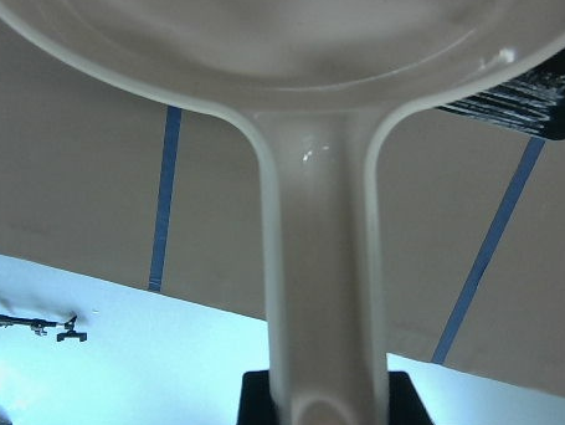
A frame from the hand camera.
Please give distance of the spot at pixel column 71, row 148 from the spot at pixel column 93, row 267.
A) 0.411 m
B) 0.259 m
C) 0.163 m
D) 0.102 m
D
How far from the camera would you say the spot at pixel column 373, row 231 is?
A) 0.069 m
B) 0.148 m
B
distance from camera to the spot at pixel column 270, row 60?
A) 0.382 m
B) 0.719 m
C) 0.203 m
C
is the spot at pixel column 405, row 167 nearer to camera compared to the spot at pixel column 93, row 267
A) No
B) Yes
B
